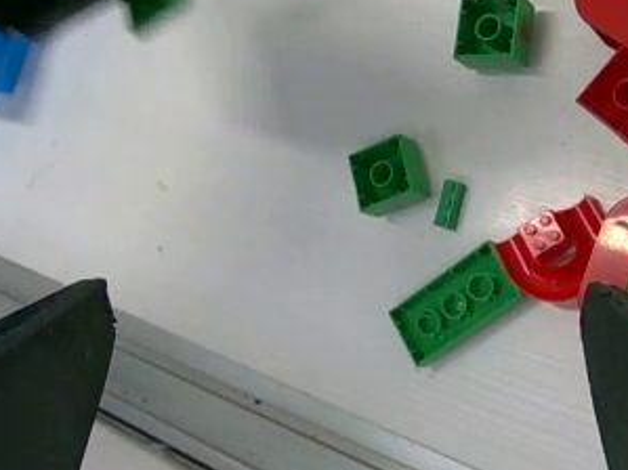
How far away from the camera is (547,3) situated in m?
0.39

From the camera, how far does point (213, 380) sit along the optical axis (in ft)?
1.61

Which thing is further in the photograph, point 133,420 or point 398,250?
point 133,420

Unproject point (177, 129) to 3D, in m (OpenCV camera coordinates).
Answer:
(-0.085, -0.067, 0.527)

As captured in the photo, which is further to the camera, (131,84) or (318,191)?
(131,84)

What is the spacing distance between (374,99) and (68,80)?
0.26 metres

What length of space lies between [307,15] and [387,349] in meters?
0.20

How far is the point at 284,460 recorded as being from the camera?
0.46 metres

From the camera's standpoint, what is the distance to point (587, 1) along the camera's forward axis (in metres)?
0.34

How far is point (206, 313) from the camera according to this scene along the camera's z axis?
0.49m

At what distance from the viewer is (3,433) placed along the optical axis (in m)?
0.11

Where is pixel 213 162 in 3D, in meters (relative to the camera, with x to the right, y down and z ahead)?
(-0.060, -0.044, 0.504)

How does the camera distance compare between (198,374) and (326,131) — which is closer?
(326,131)

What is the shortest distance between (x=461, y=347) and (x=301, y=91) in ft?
0.57

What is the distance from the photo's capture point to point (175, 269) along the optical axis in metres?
0.51

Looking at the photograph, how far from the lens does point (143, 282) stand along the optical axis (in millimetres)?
527

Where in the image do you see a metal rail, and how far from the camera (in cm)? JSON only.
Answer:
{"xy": [316, 445], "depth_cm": 44.4}

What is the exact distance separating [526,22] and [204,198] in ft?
0.73
